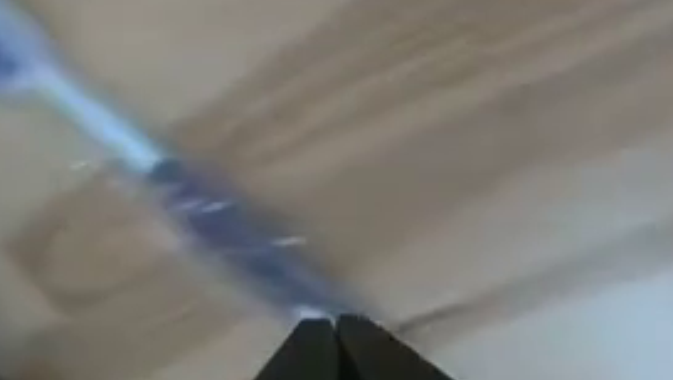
the point at (247, 129) depth: 18cm
d(the point at (6, 210), the point at (543, 368)): 14cm
camera proximity the point at (348, 72) vs the point at (8, 373): the point at (348, 72)
the point at (171, 223)–the point at (247, 129) distance: 3cm
the point at (444, 60) observed depth: 17cm
the point at (543, 368) observed depth: 22cm
distance between the point at (348, 72) and the point at (8, 373): 13cm
the point at (6, 210) distance to camera: 19cm
